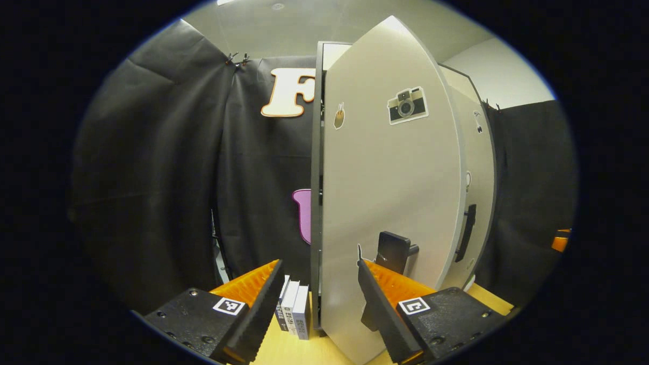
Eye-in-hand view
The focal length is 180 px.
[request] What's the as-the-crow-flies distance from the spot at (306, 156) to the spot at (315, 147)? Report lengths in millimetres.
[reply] 363 mm
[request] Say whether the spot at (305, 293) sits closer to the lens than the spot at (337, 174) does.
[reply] no
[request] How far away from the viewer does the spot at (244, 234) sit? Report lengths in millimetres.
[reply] 649 mm
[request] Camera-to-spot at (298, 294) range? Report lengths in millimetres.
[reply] 443 mm
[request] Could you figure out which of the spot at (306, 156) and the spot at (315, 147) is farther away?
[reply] the spot at (306, 156)
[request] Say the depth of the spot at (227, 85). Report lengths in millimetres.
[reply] 582 mm
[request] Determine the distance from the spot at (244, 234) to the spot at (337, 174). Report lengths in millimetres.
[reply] 578 mm
